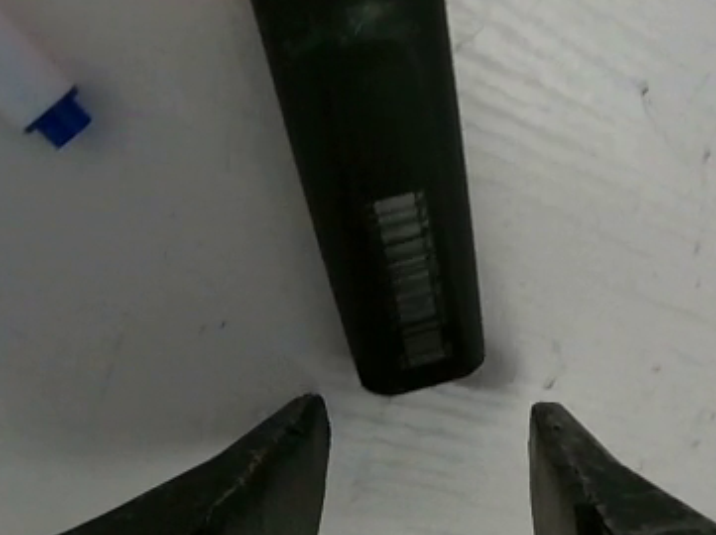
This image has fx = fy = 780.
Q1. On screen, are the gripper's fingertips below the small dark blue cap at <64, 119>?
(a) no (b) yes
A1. b

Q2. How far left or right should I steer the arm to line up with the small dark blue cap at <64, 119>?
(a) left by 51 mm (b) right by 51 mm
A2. a

